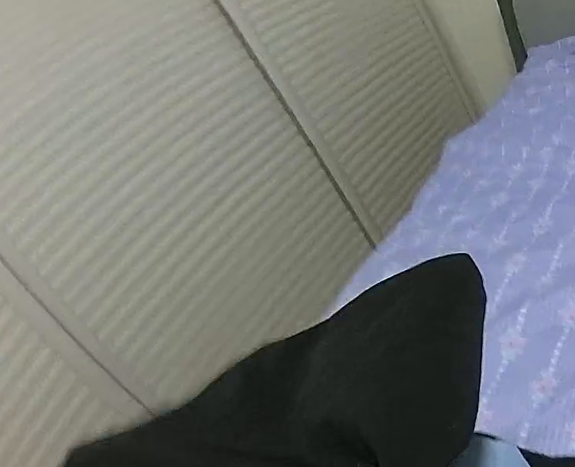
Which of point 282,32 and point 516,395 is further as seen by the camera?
point 282,32

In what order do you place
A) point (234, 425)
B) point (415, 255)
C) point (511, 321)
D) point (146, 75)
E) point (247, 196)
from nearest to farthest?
point (234, 425), point (511, 321), point (415, 255), point (146, 75), point (247, 196)

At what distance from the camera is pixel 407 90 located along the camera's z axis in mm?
1746

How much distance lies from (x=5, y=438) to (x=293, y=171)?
3.443 ft

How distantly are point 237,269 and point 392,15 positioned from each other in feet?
3.854

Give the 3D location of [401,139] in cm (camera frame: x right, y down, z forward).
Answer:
(40.2, -35.8, 171.4)

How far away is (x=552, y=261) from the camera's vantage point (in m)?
0.473

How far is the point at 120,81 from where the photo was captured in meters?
1.122

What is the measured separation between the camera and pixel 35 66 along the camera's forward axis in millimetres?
990

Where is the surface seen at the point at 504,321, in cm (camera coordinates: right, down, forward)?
(22.1, 8.5, 44.4)

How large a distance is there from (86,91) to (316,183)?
745 millimetres

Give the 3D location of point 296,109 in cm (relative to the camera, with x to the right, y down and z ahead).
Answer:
(1.4, -38.2, 144.1)

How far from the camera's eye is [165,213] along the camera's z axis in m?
1.180

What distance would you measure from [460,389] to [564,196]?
55.6 cm

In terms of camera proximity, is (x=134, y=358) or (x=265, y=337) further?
(x=265, y=337)

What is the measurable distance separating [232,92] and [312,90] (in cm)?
28.9

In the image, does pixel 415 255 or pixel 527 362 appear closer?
pixel 527 362

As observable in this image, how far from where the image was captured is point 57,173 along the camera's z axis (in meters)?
1.017

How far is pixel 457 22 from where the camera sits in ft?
5.964

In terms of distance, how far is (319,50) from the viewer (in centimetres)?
150.6

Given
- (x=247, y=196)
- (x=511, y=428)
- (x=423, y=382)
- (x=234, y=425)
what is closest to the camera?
(x=423, y=382)

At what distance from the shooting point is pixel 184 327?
1.180 metres

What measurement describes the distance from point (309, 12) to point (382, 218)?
76.8cm
